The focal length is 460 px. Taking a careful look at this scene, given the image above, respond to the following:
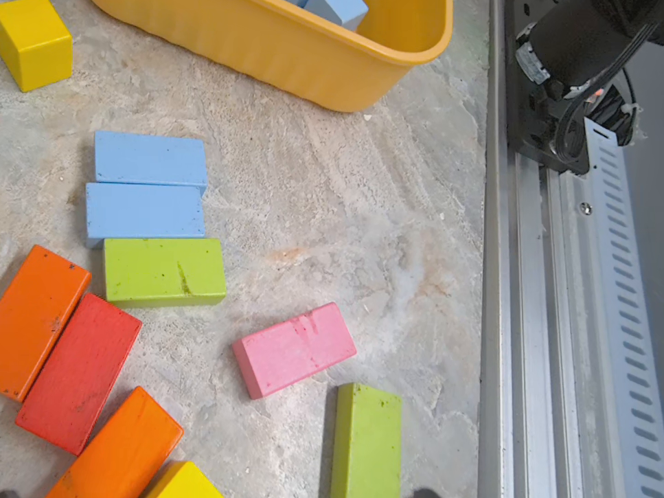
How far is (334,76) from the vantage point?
0.923 ft

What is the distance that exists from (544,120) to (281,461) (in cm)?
31.9

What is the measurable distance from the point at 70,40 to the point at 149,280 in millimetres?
122

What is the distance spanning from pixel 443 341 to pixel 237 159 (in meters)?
0.159

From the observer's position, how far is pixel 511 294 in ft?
1.113

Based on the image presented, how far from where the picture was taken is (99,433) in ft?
0.561

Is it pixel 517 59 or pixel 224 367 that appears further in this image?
pixel 517 59

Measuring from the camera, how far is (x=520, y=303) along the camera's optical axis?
1.116ft

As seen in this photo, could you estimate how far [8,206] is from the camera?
190 mm

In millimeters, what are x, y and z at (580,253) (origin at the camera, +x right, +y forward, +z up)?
(168, 385, -2)

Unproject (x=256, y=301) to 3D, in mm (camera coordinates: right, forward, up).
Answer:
(-42, 242, -26)

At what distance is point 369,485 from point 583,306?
0.212 metres

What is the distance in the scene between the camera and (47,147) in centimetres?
20.8

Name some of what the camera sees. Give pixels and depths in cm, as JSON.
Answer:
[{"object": "orange brick", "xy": [99, 489], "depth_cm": 16.5}, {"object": "red brick", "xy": [82, 375], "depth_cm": 17.3}]

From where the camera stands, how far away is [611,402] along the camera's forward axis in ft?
1.128

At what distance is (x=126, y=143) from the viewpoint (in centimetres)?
21.7

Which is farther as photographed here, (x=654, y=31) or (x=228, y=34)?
(x=654, y=31)

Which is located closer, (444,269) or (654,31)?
(444,269)
